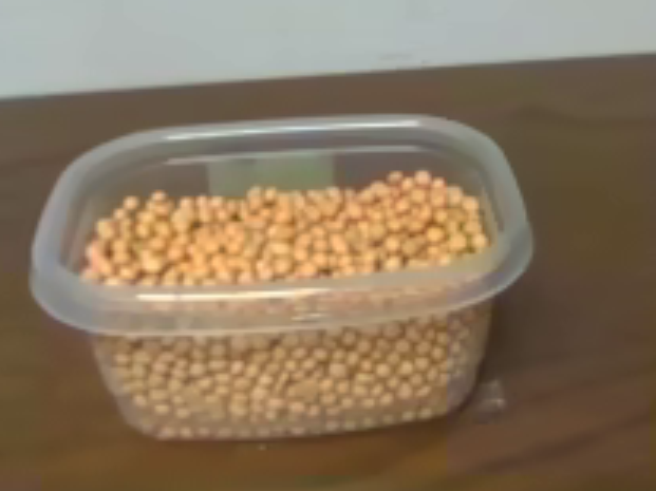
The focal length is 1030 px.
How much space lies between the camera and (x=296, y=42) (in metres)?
0.60

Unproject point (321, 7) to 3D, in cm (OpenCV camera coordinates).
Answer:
(-0.2, -13.7, 59.4)

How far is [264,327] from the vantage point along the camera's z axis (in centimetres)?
30.9

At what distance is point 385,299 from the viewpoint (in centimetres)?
30.8

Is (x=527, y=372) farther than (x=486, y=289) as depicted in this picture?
Yes

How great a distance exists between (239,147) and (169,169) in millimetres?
27

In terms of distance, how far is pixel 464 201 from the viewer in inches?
14.62

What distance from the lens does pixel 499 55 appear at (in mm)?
619

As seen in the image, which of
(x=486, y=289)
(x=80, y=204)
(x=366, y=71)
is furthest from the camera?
(x=366, y=71)

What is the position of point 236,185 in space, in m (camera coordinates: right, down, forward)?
(-0.034, -0.023, 0.398)

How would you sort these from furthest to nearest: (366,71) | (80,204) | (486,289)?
(366,71) → (80,204) → (486,289)

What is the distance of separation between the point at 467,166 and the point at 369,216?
41mm

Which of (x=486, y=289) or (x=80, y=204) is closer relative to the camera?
(x=486, y=289)

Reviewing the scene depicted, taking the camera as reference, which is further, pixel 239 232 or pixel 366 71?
pixel 366 71

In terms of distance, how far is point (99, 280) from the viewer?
342 mm

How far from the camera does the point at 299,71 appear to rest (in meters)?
0.61

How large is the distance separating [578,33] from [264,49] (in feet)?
0.62

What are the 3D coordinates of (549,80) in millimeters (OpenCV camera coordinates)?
(133, -98, 600)

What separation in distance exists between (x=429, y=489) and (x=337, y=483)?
0.03 m

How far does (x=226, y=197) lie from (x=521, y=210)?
0.12 m

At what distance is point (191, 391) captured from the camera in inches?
13.23

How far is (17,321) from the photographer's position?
0.42 meters

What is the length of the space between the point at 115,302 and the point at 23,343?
120 millimetres
